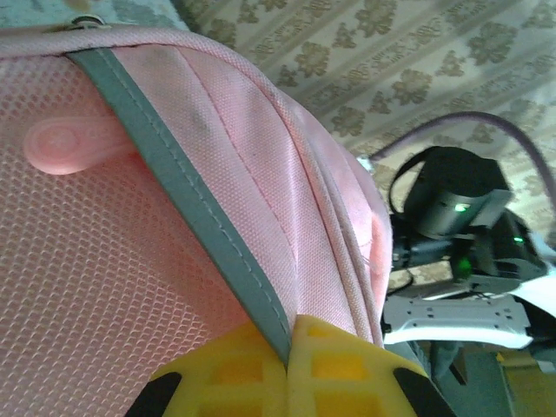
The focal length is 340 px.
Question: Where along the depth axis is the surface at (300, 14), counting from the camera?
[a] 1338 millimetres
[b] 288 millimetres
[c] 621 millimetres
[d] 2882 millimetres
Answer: [c]

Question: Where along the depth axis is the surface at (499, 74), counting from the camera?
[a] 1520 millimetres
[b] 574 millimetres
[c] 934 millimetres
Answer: [b]

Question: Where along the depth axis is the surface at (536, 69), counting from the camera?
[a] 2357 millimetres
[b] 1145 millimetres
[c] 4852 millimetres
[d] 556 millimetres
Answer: [d]

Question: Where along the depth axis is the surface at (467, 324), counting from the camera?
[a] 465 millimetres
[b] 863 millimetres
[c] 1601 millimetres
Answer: [a]

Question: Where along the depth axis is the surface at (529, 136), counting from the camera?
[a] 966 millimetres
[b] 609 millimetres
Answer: [b]

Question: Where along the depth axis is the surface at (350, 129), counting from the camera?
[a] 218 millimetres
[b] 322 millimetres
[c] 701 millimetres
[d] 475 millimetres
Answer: [c]

